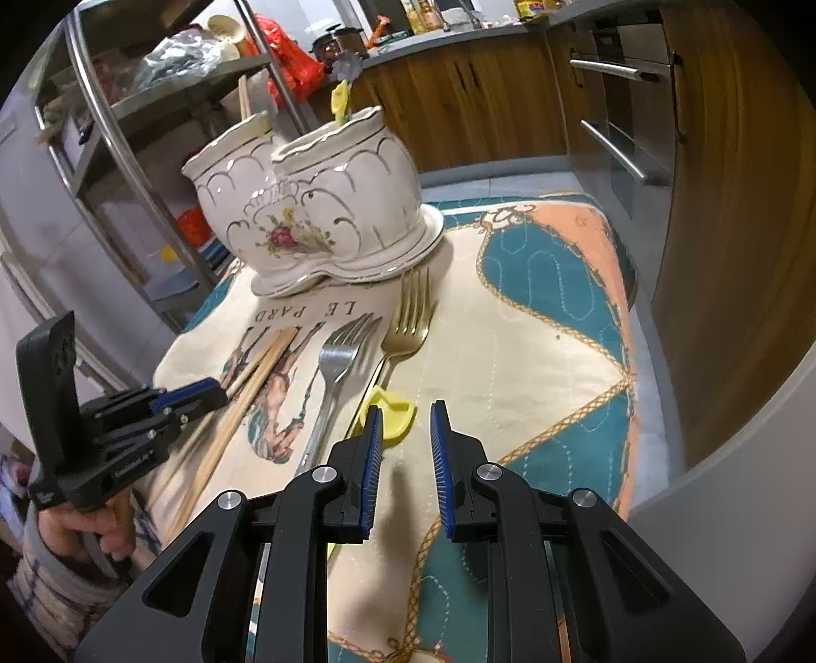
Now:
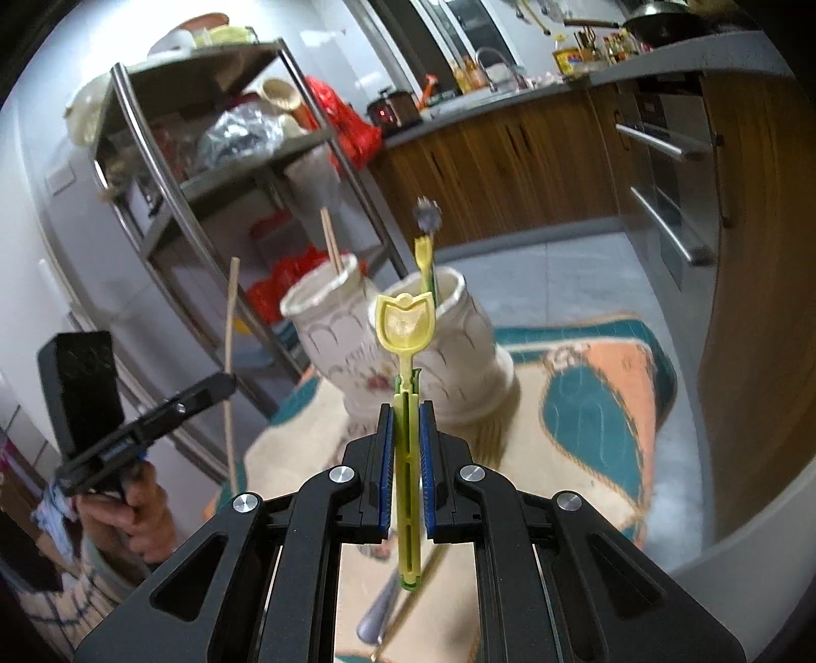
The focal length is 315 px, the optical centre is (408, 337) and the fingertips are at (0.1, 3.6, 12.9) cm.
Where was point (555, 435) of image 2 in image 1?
[500, 288]
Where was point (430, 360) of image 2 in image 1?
[333, 182]
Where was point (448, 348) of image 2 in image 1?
[357, 170]
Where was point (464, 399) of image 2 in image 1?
[381, 242]
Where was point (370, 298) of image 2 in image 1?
[276, 143]
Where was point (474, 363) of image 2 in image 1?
[390, 191]
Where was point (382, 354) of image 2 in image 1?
[283, 195]
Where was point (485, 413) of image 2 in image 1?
[409, 264]
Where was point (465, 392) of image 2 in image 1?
[380, 230]
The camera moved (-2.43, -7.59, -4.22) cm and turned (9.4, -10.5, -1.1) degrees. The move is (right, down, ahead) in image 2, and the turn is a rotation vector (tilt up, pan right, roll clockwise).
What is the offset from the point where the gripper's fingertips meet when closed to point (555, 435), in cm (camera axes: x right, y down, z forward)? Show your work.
In image 1: (500, 288)
Lens distortion: too large to triangulate
Depth by eye: about 21.8 cm
Right of the camera: about 11.5 cm
Down from the camera: about 7.6 cm
Offset = (right, down, depth) - fingertips = (11.5, 7.6, 21.8) - (0.1, 3.6, 12.9) = (11.4, 4.0, 8.9) cm
Between the fingers? no
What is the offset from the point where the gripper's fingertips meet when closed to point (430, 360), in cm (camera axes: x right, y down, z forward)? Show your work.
In image 1: (333, 182)
Lens distortion: too large to triangulate
Depth by eye: about 21.9 cm
Right of the camera = (x - centre x) * depth / focal length = (430 - 408) * 21.9 / 315 = 1.5 cm
Down from the camera = (y - centre y) * depth / focal length = (360 - 337) * 21.9 / 315 = 1.6 cm
Offset = (right, down, depth) - fingertips = (1.5, 1.6, 21.9) - (0.1, 3.6, 12.9) = (1.4, -2.0, 9.0) cm
Between the fingers? no
